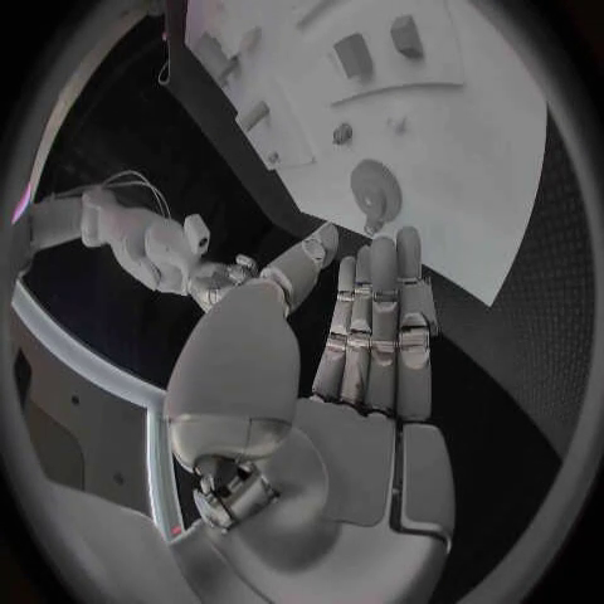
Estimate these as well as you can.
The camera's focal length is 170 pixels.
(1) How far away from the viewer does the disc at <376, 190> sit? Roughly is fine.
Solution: 14 cm
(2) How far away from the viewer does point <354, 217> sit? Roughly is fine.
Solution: 23 cm
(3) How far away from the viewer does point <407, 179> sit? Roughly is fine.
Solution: 12 cm
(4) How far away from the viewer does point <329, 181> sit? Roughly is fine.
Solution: 21 cm
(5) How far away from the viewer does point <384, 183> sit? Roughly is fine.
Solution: 13 cm
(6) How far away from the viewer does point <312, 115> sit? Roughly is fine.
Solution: 13 cm
